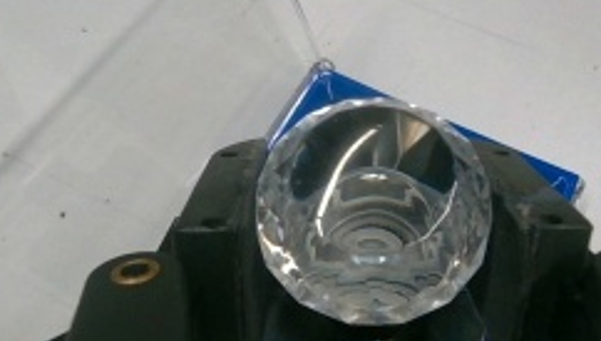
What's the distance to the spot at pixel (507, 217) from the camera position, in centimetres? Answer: ~8.4 cm
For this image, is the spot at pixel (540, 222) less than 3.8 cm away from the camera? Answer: no
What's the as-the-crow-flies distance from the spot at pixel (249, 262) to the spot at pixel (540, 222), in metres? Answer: ~0.045 m
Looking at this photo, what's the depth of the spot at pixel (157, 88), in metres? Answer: ~0.187 m
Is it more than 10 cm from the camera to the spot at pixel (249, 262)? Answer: no
